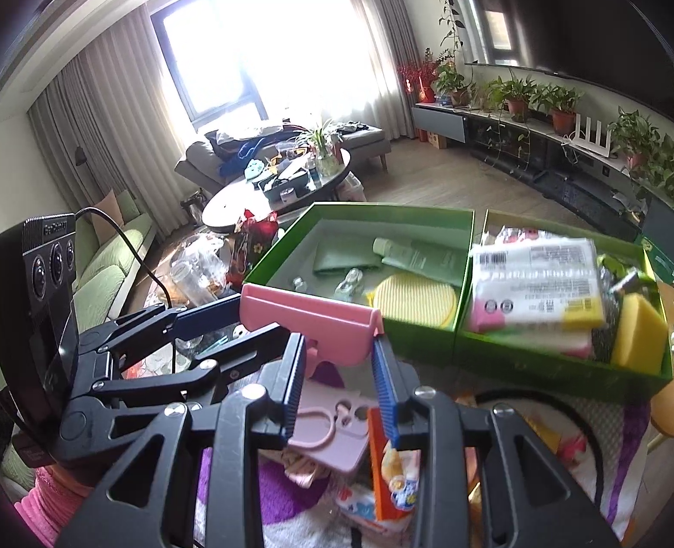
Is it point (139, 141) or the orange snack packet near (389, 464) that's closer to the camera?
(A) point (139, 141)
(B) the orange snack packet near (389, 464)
B
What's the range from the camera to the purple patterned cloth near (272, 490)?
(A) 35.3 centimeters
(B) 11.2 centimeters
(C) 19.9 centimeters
C
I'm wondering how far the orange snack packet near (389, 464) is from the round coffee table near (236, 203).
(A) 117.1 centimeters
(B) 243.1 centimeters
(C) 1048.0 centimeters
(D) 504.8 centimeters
A
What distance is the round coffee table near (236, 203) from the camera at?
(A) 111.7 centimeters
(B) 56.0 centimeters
A
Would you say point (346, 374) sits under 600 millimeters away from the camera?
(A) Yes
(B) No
A
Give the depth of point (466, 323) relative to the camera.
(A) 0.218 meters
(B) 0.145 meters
A
